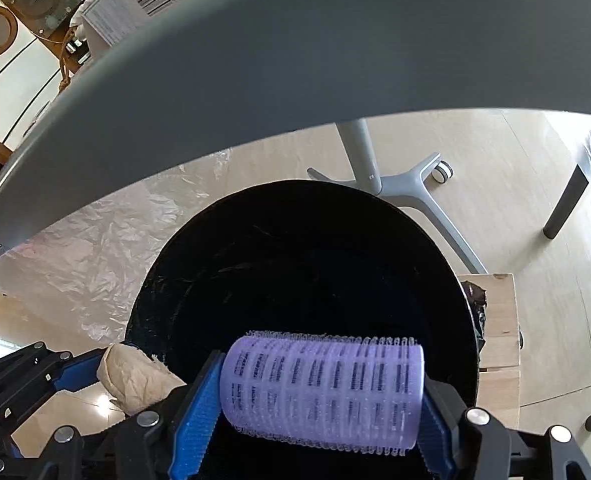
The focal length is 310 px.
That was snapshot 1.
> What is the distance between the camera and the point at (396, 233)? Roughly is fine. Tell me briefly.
Estimated at 17 centimetres.
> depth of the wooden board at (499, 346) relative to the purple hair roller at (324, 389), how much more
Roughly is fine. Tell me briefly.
Just about 21 centimetres.
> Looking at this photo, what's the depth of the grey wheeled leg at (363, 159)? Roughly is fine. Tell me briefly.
Close to 64 centimetres.
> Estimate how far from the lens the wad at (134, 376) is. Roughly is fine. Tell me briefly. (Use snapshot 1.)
About 12 centimetres.
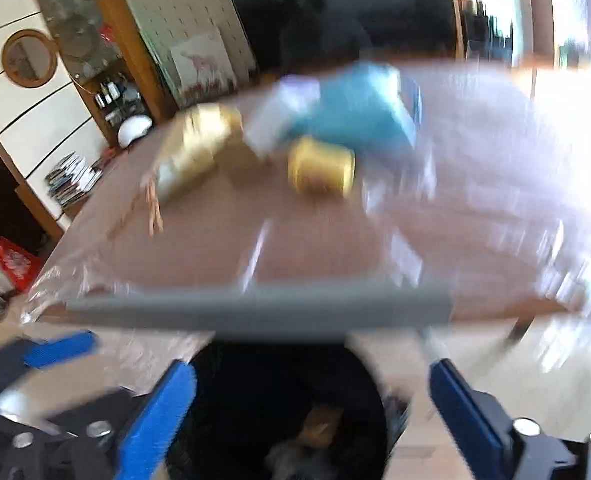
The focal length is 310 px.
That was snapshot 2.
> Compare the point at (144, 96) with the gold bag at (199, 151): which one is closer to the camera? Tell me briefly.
Going with the gold bag at (199, 151).
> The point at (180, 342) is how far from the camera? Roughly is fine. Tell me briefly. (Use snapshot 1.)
Approximately 23 centimetres.
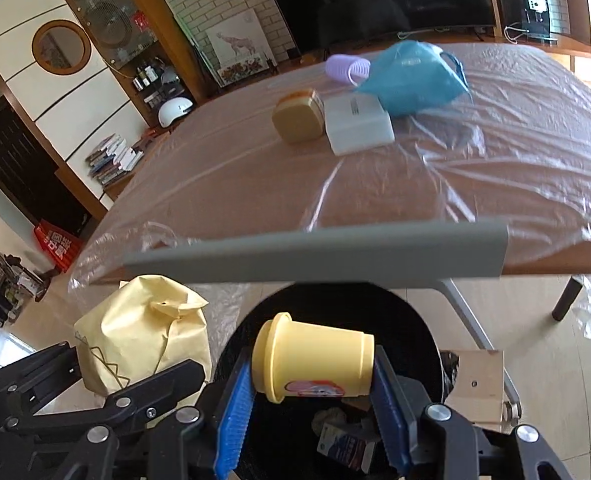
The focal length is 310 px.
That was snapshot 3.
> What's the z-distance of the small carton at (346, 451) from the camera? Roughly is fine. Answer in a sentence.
It's 32 centimetres away.
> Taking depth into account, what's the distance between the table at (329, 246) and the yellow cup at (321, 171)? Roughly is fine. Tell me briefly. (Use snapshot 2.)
Around 6 centimetres.
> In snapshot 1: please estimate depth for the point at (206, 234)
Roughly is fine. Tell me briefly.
22 centimetres, roughly.
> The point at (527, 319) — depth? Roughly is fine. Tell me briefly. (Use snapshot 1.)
63 centimetres or so.
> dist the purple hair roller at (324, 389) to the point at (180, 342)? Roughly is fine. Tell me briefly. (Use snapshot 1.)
Just about 18 centimetres.
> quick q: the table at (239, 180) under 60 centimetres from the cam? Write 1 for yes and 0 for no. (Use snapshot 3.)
1
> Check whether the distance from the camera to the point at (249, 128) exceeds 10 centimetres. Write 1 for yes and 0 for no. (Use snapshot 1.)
0
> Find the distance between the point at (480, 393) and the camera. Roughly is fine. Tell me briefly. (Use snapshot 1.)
Close to 28 centimetres.
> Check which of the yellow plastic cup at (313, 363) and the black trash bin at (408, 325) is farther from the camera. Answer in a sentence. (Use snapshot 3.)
The black trash bin is further away.
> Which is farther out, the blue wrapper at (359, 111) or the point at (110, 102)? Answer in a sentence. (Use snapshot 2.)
It's the point at (110, 102).
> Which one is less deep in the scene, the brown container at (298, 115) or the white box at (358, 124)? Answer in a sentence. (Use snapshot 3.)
The white box is nearer.
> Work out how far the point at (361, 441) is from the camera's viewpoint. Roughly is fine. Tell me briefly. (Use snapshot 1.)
8 centimetres from the camera.
